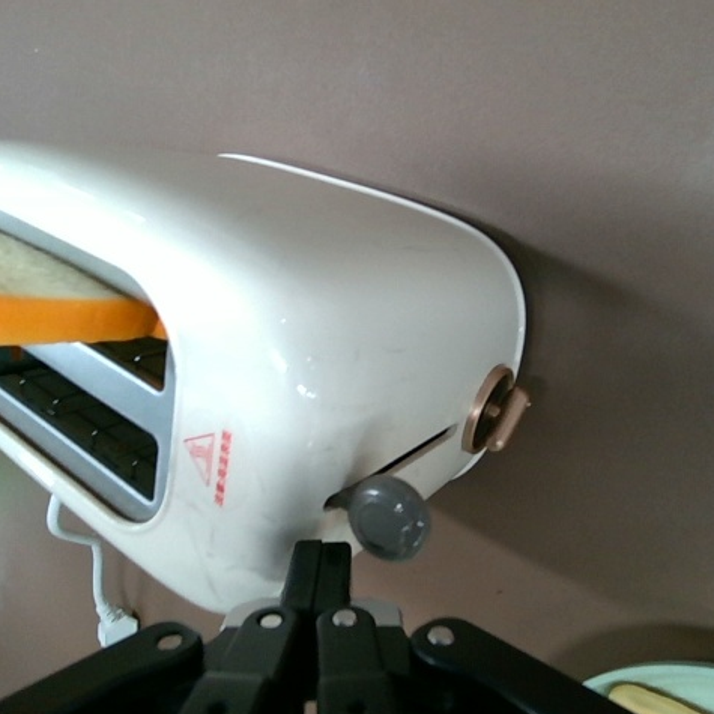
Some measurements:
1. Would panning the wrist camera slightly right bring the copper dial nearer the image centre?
yes
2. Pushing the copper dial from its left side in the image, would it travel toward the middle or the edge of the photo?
the edge
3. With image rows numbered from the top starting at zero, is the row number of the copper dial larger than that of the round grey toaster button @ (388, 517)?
no
